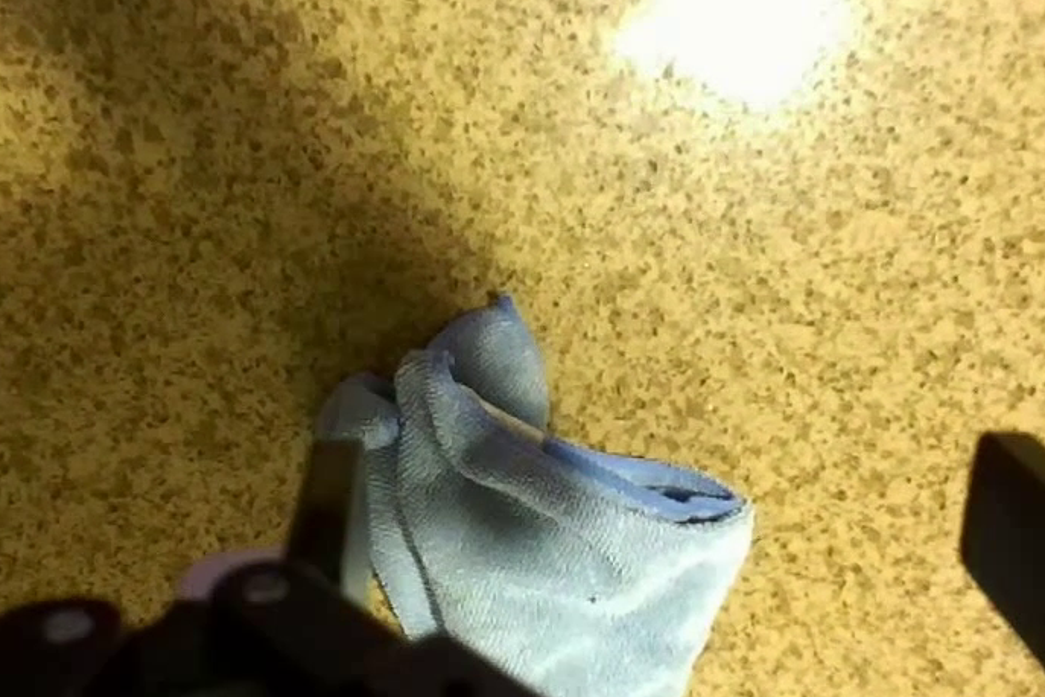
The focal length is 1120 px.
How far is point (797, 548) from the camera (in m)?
0.448
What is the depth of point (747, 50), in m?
0.408
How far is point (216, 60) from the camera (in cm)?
41.3
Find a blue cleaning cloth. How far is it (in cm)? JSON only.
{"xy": [568, 568], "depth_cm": 38.8}
